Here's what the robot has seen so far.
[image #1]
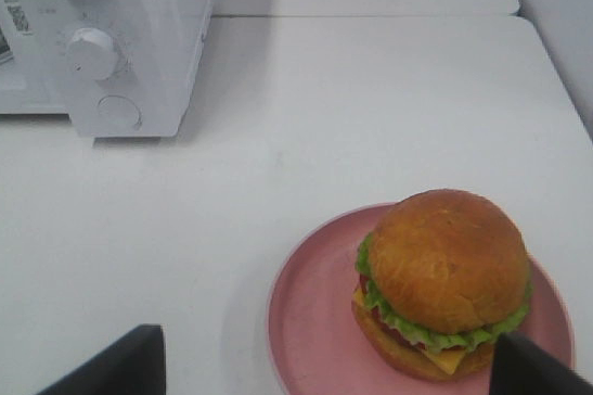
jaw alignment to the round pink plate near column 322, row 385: Left by 0.4 cm, then down by 15.3 cm.
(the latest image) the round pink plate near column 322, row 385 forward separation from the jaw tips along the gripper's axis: 19.4 cm.
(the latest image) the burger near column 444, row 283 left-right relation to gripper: Right.
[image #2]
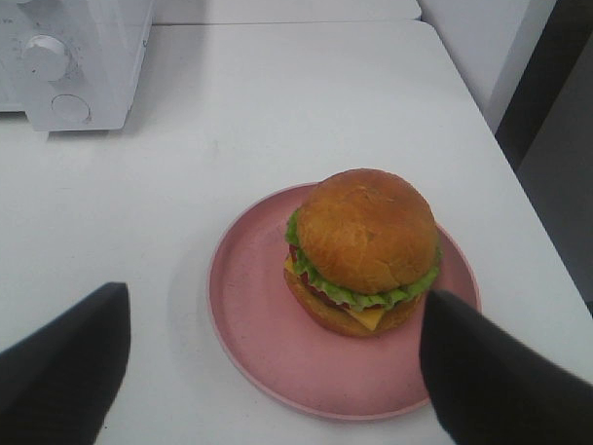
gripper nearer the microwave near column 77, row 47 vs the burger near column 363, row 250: The burger.
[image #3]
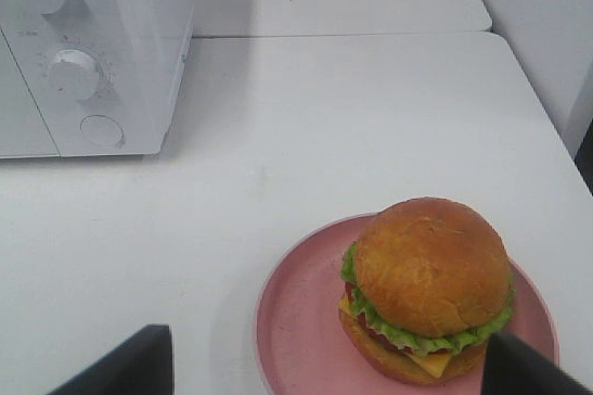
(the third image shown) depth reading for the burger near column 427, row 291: 31.5 cm.
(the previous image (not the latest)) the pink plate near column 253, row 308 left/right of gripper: Left.
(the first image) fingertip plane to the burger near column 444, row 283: 17.4 cm.
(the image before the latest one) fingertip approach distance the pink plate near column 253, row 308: 22.0 cm.
